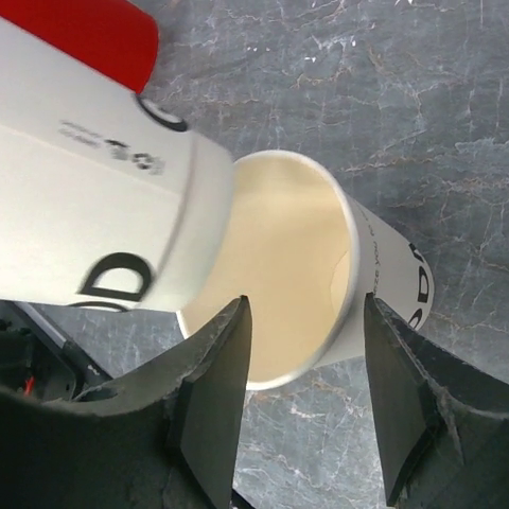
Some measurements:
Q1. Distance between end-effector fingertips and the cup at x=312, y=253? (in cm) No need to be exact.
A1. 8

